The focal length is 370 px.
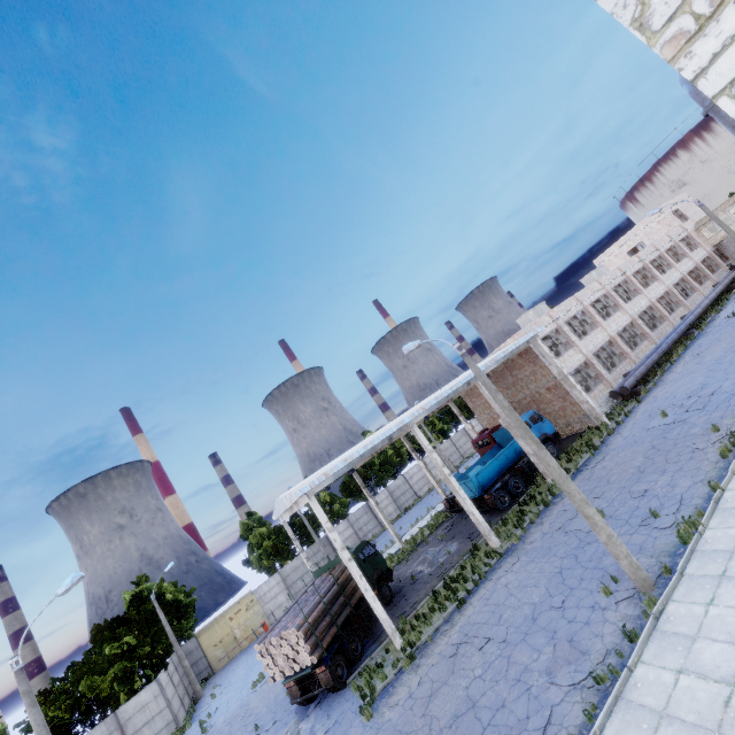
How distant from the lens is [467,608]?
52.2 feet

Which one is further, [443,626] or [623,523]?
[443,626]

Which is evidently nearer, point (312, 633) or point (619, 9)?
point (619, 9)

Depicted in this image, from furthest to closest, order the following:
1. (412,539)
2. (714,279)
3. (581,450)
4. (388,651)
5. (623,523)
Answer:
(714,279) > (412,539) > (581,450) > (388,651) > (623,523)

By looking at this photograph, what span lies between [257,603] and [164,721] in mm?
11981

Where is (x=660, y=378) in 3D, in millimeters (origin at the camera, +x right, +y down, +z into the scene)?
(22119, 822, 27703)

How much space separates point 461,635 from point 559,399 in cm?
2012

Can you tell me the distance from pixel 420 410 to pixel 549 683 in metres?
12.8

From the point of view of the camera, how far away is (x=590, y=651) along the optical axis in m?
9.90

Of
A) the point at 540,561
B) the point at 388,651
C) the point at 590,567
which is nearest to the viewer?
the point at 590,567

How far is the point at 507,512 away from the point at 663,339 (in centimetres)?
2344

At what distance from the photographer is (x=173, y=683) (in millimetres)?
28641

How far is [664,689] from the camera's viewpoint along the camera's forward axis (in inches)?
309

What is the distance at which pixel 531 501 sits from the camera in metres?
21.7

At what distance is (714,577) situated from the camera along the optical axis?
9.52 meters

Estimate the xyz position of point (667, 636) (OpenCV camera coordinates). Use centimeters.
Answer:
(726, 651, 888)

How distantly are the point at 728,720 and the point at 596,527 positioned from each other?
454cm

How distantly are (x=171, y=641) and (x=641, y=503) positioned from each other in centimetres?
3585

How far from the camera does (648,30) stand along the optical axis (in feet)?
10.7

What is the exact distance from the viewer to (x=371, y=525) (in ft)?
143

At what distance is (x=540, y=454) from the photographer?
450 inches

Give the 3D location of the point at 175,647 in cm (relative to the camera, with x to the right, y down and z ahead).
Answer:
(-1588, 2309, 3034)

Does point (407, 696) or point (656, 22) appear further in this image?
point (407, 696)
